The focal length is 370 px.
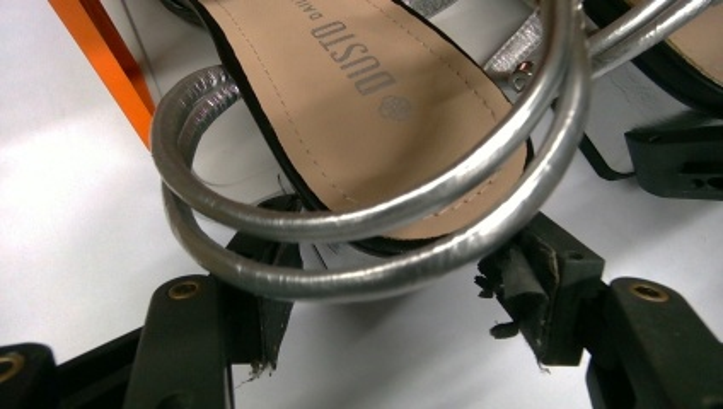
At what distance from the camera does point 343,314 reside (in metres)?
0.125

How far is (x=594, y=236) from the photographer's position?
0.462 ft

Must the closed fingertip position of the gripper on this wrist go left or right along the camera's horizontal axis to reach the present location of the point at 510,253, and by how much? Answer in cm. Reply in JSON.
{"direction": "right", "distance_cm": 2.3}

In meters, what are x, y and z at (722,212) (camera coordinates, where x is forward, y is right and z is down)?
(0.148, 0.146, 0.003)

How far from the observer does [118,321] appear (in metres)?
0.120

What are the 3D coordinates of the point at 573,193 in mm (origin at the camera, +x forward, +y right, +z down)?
(146, 85, -4)

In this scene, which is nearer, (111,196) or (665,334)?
(665,334)

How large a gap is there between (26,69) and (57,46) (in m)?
0.015

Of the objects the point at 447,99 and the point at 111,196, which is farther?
the point at 111,196

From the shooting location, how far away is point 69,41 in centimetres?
15.5

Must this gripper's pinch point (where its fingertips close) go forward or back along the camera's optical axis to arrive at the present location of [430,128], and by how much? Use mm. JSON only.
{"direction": "back", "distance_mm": 23}

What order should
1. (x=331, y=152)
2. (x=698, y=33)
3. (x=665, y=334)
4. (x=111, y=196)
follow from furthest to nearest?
1. (x=111, y=196)
2. (x=698, y=33)
3. (x=331, y=152)
4. (x=665, y=334)

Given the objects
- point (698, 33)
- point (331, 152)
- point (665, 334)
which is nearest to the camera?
point (665, 334)

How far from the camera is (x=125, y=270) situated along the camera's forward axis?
12.5cm

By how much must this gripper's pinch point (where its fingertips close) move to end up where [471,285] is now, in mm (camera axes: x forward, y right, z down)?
(19, 29, 22)

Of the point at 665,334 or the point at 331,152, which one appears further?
the point at 331,152

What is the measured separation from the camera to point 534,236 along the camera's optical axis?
0.078 meters

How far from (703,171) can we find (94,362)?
163mm

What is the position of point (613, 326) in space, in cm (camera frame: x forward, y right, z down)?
(6.2, 4.3, 2.1)

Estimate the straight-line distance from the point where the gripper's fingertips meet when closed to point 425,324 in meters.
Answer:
0.039

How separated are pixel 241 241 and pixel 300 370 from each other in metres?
0.062

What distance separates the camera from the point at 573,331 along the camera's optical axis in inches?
2.81

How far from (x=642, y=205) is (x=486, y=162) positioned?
0.134 metres

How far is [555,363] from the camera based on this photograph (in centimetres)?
7.4

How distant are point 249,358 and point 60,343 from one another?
0.285 feet

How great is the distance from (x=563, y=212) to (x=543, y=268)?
8.2cm

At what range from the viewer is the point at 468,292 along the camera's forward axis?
0.427 ft
